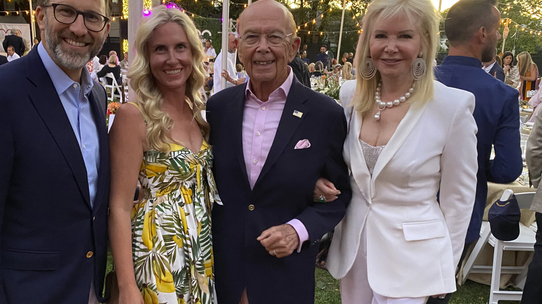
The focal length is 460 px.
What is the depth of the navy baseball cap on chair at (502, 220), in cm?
341.2
